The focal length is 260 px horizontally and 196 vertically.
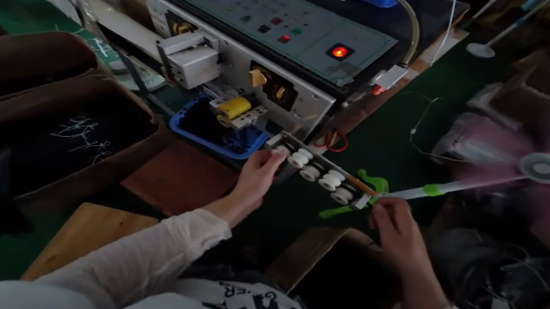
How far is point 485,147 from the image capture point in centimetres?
153.7

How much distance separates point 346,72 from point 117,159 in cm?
100.1

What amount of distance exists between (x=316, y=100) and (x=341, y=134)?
326 millimetres

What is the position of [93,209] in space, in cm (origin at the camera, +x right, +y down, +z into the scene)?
(-54.3, 20.8, 82.2)

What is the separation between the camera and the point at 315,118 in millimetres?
382

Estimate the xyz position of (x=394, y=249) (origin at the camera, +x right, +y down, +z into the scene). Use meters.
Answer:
(0.157, 0.160, 0.381)

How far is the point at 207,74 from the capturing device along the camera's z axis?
0.405 metres

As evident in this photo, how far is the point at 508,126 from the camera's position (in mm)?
1646

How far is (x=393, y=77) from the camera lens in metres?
0.740

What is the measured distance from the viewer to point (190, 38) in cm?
35.2

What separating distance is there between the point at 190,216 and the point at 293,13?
1.328ft

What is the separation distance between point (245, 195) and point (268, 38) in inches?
11.92

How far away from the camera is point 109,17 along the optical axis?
0.452 meters

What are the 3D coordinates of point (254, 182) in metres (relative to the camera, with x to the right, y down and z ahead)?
(-0.030, 0.050, 0.391)

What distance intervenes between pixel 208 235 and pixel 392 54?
39.6 centimetres

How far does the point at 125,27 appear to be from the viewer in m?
0.454

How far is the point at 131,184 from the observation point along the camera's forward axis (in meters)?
0.792

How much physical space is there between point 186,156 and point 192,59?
0.597 metres
